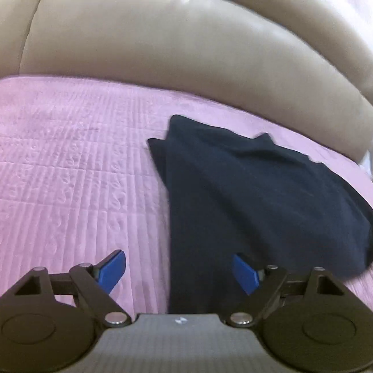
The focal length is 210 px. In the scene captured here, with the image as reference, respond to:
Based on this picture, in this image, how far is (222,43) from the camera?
0.505m

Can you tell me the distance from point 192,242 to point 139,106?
0.333 m

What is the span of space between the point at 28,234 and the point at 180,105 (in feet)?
1.399

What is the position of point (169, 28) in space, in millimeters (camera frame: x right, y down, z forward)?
(-43, -423, 458)

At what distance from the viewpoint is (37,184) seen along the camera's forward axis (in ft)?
0.663

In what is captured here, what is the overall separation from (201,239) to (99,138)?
21.6 cm

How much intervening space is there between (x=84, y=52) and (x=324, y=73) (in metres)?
0.799

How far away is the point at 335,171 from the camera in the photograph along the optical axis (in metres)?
0.535

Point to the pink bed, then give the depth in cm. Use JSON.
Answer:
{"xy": [46, 178], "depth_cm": 21.4}

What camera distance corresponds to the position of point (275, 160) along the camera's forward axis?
1.171 feet

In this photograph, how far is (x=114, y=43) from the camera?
1.487 ft

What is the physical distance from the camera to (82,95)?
399 mm

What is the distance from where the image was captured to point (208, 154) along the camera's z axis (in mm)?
311

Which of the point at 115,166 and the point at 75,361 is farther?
the point at 115,166

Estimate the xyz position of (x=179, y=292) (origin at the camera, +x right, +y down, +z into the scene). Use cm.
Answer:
(-0.6, 8.7, 16.2)

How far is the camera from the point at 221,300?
0.533 ft

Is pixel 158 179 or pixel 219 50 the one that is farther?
pixel 219 50

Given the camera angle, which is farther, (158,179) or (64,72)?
(64,72)
